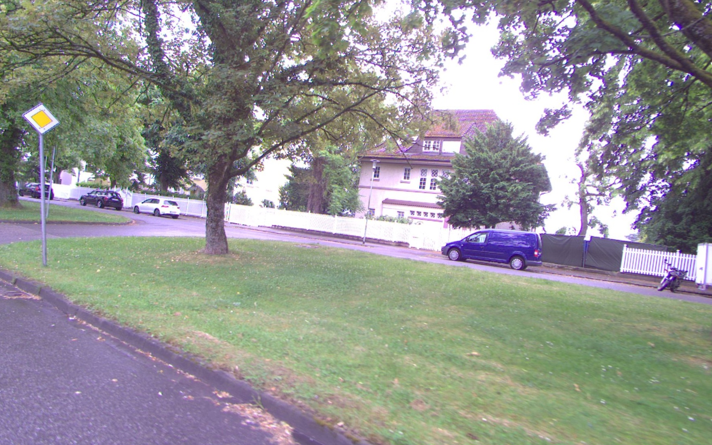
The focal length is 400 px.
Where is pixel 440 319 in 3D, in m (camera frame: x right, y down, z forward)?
(1.39, 1.53, 6.51)

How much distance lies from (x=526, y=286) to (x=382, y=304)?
511 centimetres

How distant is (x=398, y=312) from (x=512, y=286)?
4821 millimetres

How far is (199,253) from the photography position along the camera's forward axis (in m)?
11.1

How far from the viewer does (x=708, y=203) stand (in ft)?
60.1

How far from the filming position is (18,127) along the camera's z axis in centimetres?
1618

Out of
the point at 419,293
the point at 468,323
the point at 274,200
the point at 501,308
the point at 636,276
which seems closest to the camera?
the point at 468,323

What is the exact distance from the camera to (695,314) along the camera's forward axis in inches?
343

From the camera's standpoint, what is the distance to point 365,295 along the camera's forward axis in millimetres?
8136

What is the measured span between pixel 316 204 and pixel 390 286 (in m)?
23.0

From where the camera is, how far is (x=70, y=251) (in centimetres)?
975

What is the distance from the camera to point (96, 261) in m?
8.99

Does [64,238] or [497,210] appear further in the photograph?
[497,210]

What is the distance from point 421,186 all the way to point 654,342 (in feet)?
100

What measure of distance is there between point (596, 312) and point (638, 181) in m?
19.4

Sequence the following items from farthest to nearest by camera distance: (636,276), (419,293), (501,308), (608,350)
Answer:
1. (636,276)
2. (419,293)
3. (501,308)
4. (608,350)

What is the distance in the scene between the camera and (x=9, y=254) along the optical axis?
868 centimetres

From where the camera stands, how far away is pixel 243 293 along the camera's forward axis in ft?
24.2

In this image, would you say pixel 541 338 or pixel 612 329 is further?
pixel 612 329

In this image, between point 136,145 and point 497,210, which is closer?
point 136,145

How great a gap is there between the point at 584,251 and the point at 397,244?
11.1 meters

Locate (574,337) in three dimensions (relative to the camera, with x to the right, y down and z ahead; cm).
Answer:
(325, 165, 584)

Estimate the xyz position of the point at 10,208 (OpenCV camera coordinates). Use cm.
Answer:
(-1615, -60, 1915)
